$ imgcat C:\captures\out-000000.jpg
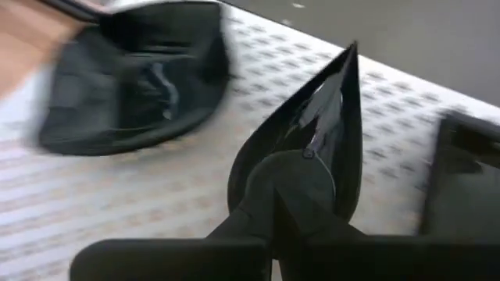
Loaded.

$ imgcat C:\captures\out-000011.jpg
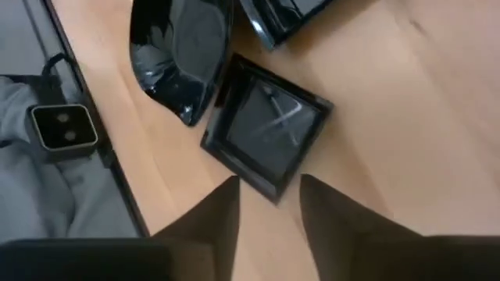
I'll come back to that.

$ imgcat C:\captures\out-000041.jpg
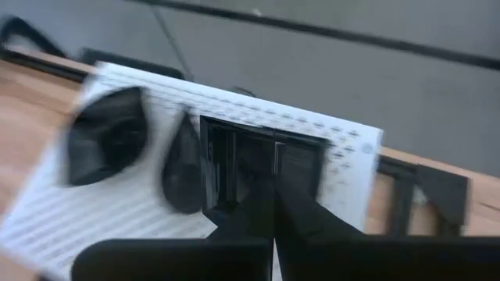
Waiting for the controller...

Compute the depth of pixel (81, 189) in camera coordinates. 24.5 cm.
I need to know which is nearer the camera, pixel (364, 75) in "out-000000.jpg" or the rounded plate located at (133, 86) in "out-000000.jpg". The rounded plate located at (133, 86) in "out-000000.jpg".
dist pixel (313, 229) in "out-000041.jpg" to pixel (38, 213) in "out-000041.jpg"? 28.6 cm.
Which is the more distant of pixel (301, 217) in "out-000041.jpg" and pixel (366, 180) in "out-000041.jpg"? Pixel (366, 180) in "out-000041.jpg".
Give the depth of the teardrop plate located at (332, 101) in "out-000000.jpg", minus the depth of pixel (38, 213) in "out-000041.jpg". -13.5 cm.
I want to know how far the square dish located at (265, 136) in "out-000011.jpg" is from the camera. 14.2 cm.
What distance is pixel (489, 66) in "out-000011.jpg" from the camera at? 9.4 cm.
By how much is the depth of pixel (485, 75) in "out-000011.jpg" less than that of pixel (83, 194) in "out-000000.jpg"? 2.7 cm.
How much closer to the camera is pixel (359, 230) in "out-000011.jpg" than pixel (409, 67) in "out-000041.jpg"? 123.9 cm.
